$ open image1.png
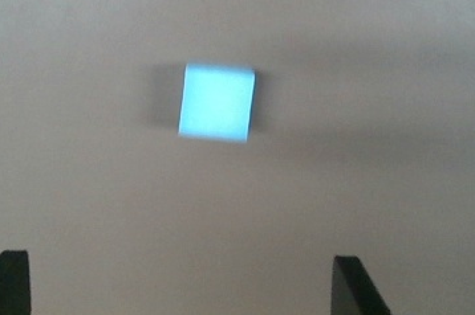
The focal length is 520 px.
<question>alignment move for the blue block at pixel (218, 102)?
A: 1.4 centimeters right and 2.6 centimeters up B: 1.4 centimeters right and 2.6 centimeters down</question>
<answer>A</answer>
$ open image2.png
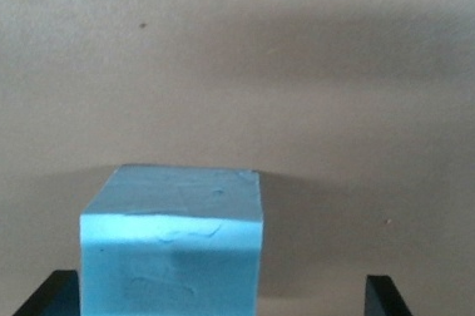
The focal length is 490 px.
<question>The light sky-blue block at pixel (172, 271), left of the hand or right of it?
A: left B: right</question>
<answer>A</answer>
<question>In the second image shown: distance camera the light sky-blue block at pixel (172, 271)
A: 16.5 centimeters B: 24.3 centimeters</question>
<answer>A</answer>
